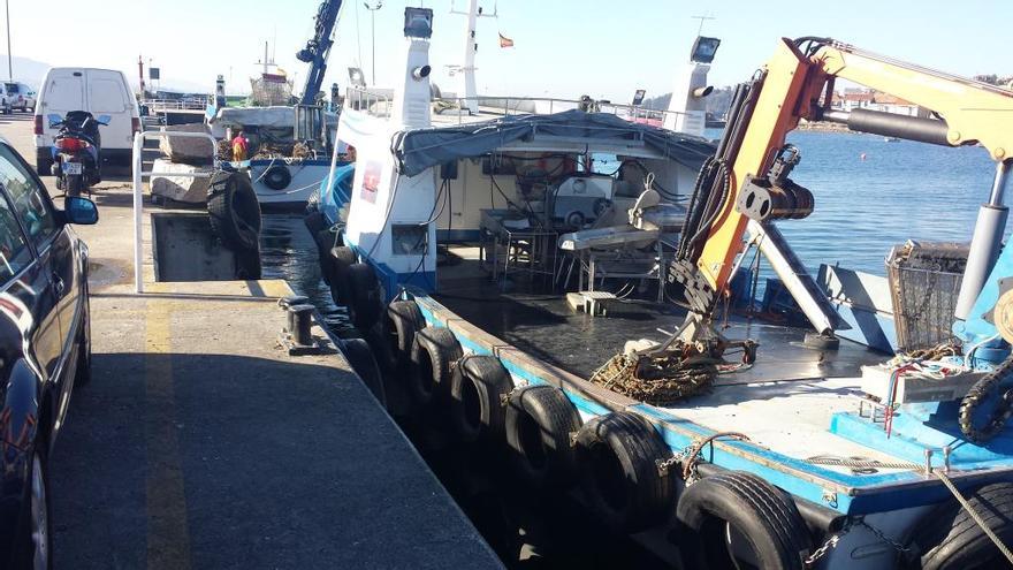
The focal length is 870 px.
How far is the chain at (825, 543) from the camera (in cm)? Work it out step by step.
Edges: (847, 518), (806, 569)
Actual size ~ 34.4 cm
Apparent size = sqrt((847 - 806)**2 + (569 - 518)**2) = 65 px
Distance from the camera = focal length * actual size / apparent size = 870 * 34.4 / 65 = 460.4 cm
